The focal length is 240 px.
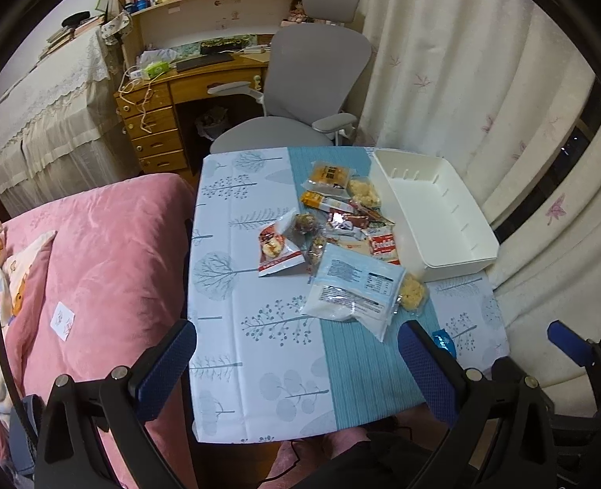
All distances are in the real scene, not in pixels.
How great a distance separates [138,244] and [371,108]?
2.996ft

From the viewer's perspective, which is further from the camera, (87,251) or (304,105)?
(304,105)

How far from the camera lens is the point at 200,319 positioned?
1.230 ft

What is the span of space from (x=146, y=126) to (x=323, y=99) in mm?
1005

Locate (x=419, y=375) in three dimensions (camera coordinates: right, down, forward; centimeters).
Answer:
(5.2, 5.6, 8.4)

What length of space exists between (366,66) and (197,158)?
127.4cm

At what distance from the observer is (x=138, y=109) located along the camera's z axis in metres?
0.96

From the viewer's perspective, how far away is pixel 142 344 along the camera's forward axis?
461 mm

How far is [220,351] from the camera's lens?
34.8 cm

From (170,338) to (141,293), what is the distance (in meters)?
0.58

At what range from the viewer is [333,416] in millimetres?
304

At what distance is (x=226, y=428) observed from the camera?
27.9 cm

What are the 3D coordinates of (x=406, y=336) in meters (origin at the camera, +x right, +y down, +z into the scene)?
(0.051, 0.043, 0.101)

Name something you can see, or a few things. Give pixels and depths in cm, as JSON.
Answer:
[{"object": "pink bed cover", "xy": [100, 255], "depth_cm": 54.9}, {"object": "grey office chair", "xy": [296, 86], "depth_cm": 91.1}, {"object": "wooden desk", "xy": [179, 102], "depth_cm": 102.9}]

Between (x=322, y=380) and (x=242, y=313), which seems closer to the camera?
(x=322, y=380)

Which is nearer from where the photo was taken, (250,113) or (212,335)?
(212,335)

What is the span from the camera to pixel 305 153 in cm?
64.1

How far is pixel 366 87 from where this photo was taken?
0.76 meters
